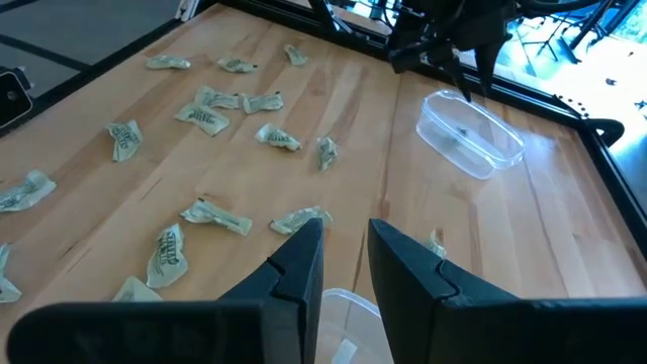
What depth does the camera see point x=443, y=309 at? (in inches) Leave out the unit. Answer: 2.4
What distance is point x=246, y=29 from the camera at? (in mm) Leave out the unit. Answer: 577
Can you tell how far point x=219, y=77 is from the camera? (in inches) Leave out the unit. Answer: 18.2
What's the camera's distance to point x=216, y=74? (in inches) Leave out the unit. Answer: 18.3
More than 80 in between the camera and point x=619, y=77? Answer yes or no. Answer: yes
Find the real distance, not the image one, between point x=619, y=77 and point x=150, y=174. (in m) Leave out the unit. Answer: 4.784
